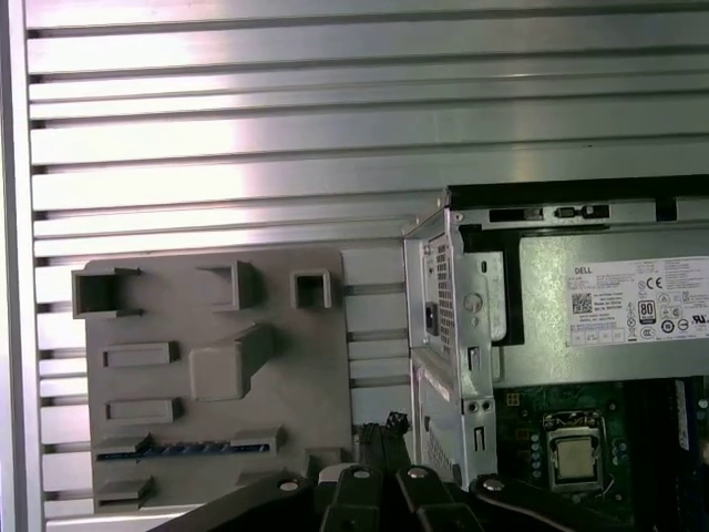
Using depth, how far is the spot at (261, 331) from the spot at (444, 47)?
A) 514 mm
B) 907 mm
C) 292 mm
C
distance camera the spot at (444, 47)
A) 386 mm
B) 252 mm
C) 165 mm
A
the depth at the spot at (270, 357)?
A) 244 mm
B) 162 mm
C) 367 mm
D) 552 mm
C
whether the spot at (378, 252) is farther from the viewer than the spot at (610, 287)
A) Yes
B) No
A
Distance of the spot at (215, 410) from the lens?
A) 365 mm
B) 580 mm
A
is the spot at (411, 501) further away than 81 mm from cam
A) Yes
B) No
A
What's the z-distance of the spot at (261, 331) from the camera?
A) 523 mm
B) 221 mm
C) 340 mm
C
